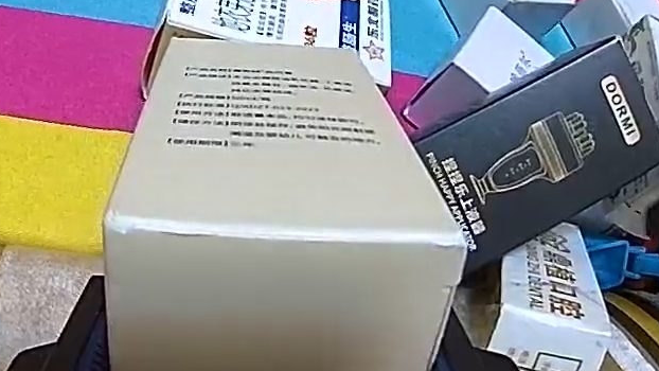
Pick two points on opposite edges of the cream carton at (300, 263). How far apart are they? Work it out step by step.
Actual size ≈ 4.8 cm
Edge pixels: (104, 245), (458, 278)
Size in the image = √((458 - 104)² + (278 - 245)²) = 356 px
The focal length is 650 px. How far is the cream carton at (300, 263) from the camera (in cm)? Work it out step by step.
Depth = focal length · actual size / size in the image = 650 · 4.8 / 356 = 8.8 cm
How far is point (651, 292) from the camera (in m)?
0.191
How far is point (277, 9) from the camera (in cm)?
18.4
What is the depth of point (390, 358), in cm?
8.9
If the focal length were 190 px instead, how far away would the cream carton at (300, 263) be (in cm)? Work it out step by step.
Depth = focal length · actual size / size in the image = 190 · 4.8 / 356 = 2.6 cm
